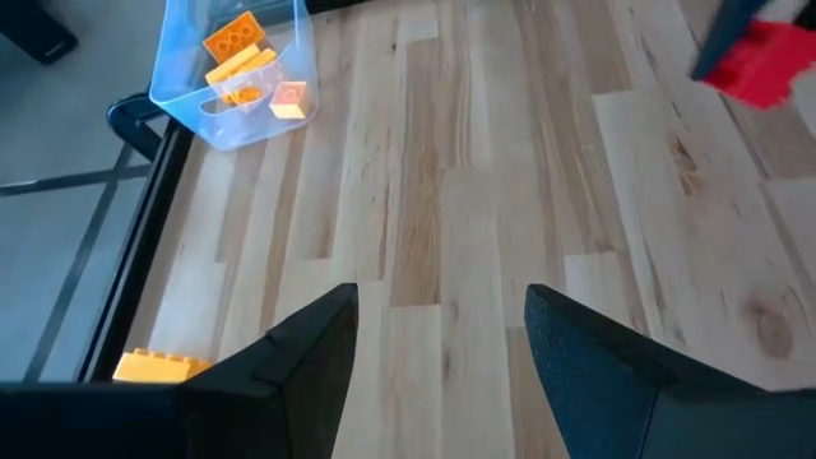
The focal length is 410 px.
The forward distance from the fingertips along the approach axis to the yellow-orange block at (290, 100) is thirty-one centimetres.
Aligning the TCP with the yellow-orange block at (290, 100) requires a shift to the left.
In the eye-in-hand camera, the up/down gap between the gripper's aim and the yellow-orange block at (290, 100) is four centimetres up.
